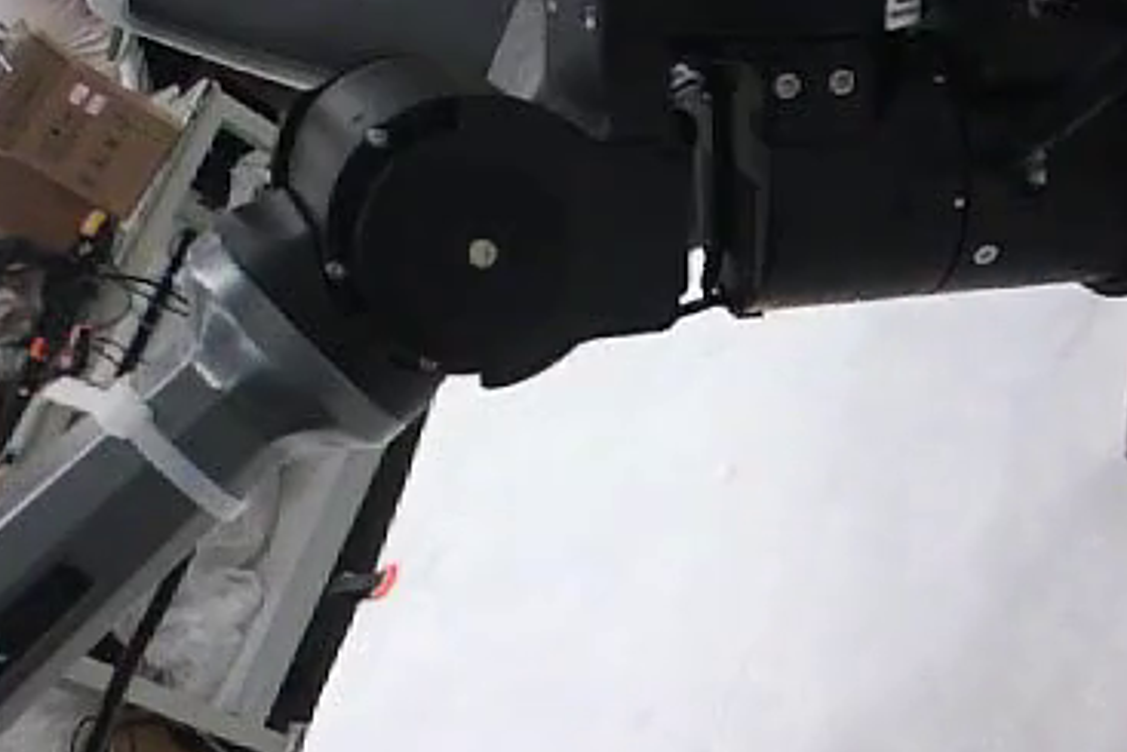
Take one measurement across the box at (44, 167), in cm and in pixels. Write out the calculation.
True size ≈ 29.5 cm
Opposite edges: (2, 234), (105, 74)
Apparent size = √((105 − 2)² + (234 − 74)²) = 190 px
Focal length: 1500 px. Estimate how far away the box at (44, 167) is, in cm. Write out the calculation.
Depth = focal length × true size / apparent size = 1500 × 29.5 / 190 = 232.9 cm
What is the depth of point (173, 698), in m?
2.360
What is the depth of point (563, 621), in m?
0.661
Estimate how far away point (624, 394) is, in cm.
72.0
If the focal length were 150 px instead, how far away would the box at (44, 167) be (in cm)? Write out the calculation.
Depth = focal length × true size / apparent size = 150 × 29.5 / 190 = 23.3 cm
